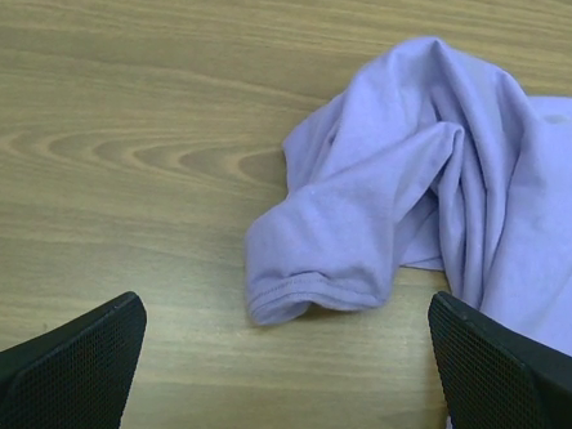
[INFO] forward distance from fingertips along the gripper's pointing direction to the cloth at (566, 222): 10.6 centimetres.
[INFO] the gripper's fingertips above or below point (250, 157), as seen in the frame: Below.
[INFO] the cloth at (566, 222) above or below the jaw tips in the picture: Above.
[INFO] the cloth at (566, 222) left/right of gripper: Right.
